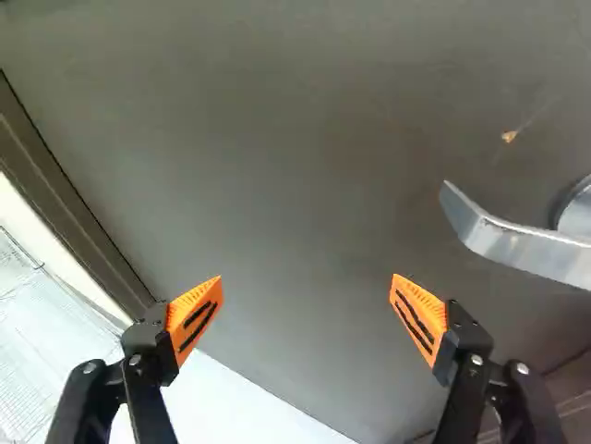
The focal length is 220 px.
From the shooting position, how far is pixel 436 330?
0.119 m

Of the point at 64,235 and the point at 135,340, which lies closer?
the point at 135,340

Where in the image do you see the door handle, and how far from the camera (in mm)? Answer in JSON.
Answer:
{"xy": [525, 249], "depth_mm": 109}

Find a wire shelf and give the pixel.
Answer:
(38,323)

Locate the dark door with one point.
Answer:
(306, 184)

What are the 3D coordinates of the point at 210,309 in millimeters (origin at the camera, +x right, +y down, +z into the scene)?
(-71, 59, 164)

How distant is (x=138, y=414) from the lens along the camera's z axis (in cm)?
8.1

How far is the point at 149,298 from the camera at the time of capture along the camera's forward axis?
0.770m

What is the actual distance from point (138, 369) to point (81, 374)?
24 millimetres

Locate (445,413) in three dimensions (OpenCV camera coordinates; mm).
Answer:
(55, 71, 83)

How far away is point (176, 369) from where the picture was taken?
0.393 ft

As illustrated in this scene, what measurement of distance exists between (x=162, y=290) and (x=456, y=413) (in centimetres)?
77.3

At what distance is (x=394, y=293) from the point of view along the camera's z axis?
0.175 metres

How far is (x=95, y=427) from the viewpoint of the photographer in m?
0.085

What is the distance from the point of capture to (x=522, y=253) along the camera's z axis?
0.365 feet

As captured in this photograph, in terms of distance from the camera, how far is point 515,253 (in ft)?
0.370

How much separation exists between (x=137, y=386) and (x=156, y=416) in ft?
0.063

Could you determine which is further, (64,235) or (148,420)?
(64,235)

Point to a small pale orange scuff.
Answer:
(508, 135)

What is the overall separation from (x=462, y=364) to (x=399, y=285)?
0.068m
